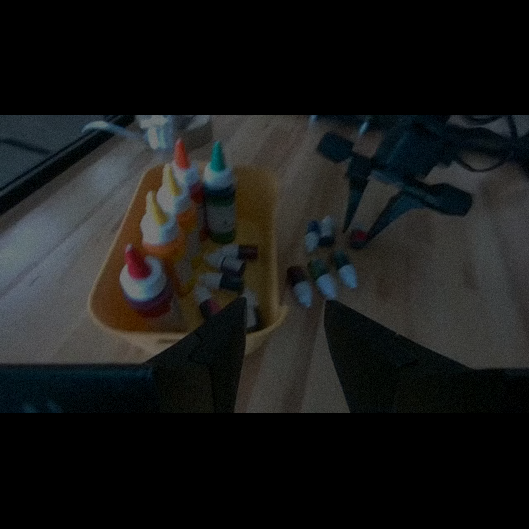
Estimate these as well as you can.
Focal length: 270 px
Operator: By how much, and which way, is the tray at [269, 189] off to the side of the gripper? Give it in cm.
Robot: 0.8 cm left
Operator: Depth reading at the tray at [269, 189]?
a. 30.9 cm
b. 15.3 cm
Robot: a. 30.9 cm
